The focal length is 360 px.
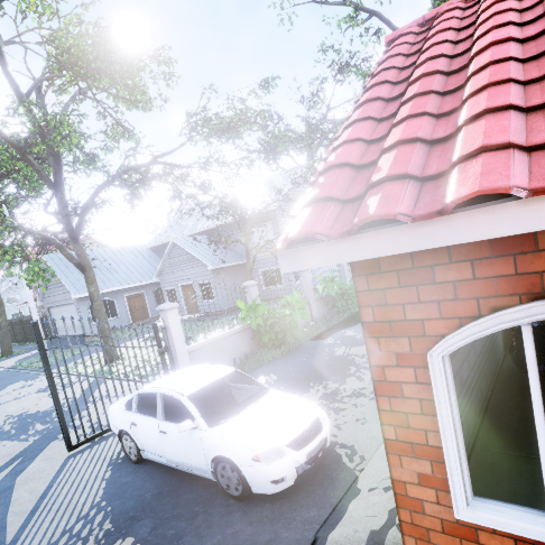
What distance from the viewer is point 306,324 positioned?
14.7m

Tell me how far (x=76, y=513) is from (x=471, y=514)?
5843mm

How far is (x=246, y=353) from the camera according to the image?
12018 mm

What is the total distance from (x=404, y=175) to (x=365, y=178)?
43 centimetres

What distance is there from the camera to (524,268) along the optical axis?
2.06 meters

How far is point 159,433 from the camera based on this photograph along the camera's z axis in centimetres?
601

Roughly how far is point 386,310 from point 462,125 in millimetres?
1349

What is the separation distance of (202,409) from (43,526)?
9.43 ft

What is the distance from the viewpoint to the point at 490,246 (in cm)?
216

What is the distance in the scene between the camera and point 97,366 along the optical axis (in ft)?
55.1

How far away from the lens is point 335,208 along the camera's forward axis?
8.10ft

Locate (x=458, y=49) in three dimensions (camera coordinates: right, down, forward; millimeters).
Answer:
(1751, -2081, 3315)

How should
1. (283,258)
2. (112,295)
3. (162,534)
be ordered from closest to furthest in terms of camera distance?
(283,258), (162,534), (112,295)

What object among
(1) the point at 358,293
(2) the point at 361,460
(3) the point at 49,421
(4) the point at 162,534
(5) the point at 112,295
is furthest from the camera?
(5) the point at 112,295

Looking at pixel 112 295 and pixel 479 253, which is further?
pixel 112 295

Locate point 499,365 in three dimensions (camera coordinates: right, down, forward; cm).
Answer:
(431, 175, 638)

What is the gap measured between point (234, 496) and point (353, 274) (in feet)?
13.1

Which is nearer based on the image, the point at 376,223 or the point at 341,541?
the point at 376,223

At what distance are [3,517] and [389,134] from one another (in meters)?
8.02

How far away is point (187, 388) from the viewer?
19.9 feet

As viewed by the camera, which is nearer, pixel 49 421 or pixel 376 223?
pixel 376 223

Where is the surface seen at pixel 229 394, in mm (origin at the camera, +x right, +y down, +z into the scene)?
(-820, 2407, 7067)

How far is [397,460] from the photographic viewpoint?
2818 mm
